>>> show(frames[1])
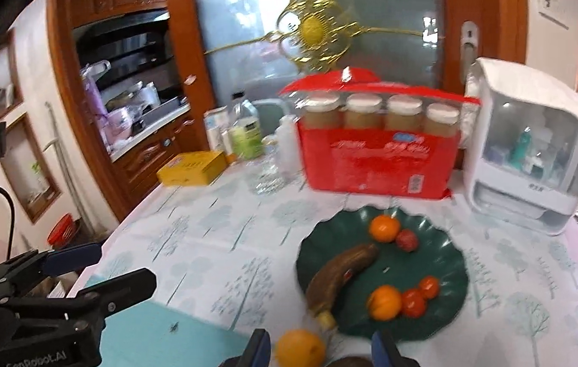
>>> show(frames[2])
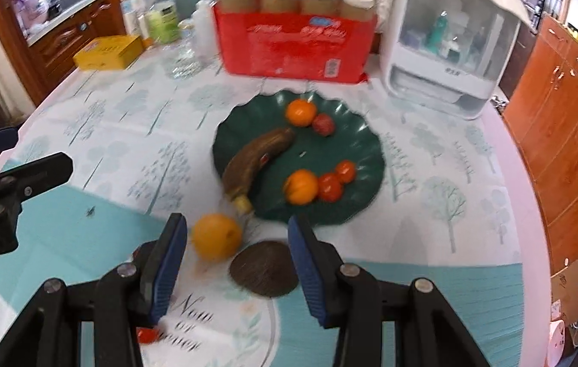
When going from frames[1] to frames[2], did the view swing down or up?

down

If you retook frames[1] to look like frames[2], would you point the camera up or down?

down

